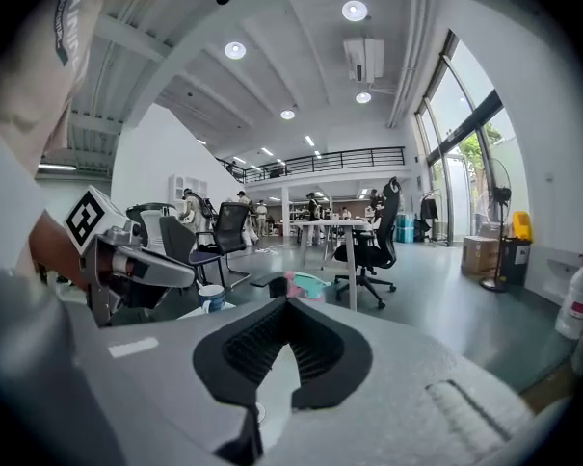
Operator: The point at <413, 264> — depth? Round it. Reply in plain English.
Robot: Measured from the camera, the point at <413, 264> is 202 cm away.
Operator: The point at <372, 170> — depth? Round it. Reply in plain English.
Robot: Measured from the camera, the point at <372, 170> is 479 cm away.
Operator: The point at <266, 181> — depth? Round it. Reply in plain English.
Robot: Measured from the camera, the point at <266, 181> is 655 cm away.
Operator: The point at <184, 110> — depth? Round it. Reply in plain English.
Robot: Measured from the camera, the point at <184, 110> is 418 cm away.
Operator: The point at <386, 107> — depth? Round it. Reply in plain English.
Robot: Measured from the camera, the point at <386, 107> is 405 cm away.
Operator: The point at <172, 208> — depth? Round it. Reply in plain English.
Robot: Measured from the camera, the point at <172, 208> is 189 cm away.
